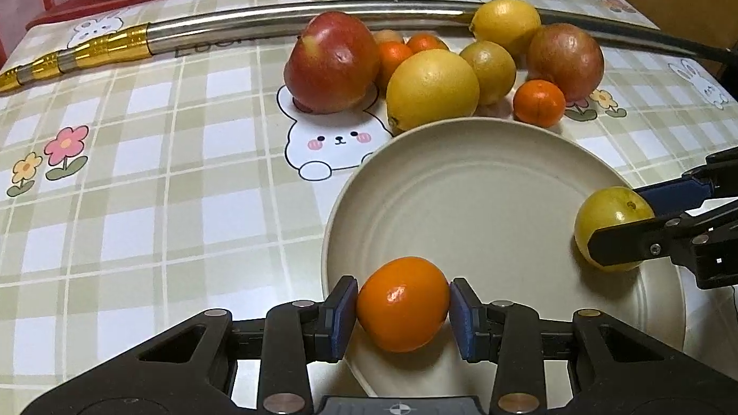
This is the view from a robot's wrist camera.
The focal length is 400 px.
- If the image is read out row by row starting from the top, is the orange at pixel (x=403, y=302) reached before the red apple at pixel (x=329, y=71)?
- No
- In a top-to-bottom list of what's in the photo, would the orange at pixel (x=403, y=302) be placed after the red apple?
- Yes
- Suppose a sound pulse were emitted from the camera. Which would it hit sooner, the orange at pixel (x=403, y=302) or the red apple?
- The orange
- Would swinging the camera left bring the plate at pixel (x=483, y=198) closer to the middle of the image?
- No
